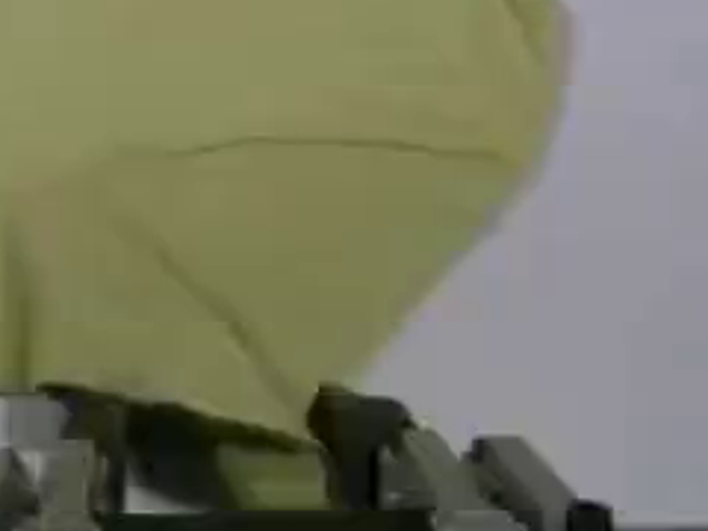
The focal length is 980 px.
Input: Distance from camera to the spot at (98, 317): does it exceed 50cm?
Output: no
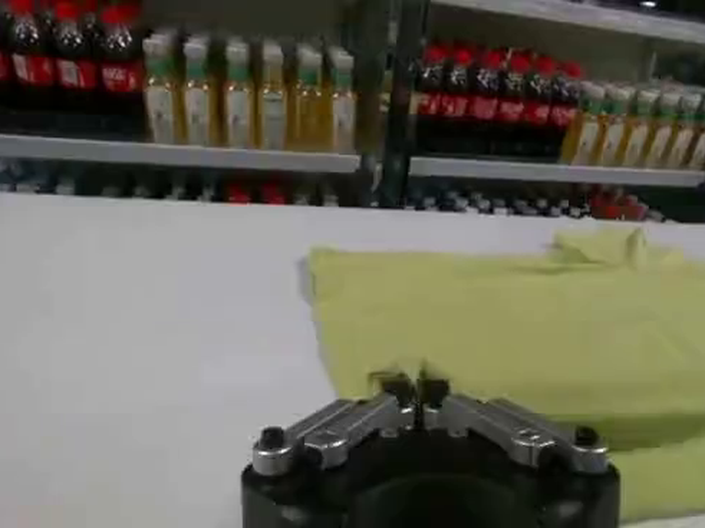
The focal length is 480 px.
Input: Distance from camera to the spot at (473, 299): does it exceed 62cm?
Output: no
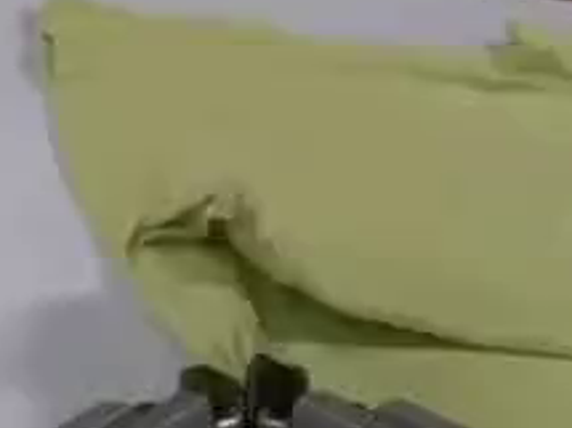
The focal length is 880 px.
Input: Distance from camera to the spot at (49, 27): does it exceed 64cm?
Output: no
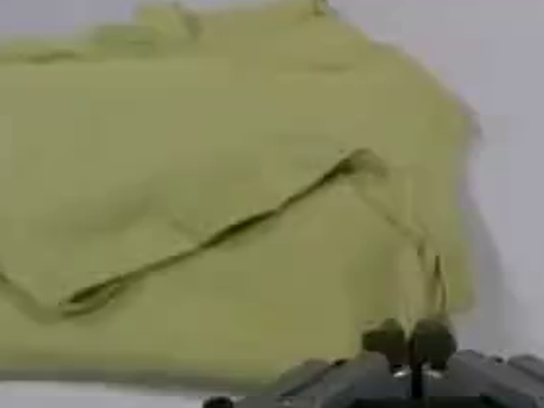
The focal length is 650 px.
Input: Distance from camera to the spot at (318, 151): does it exceed 70cm?
Output: no
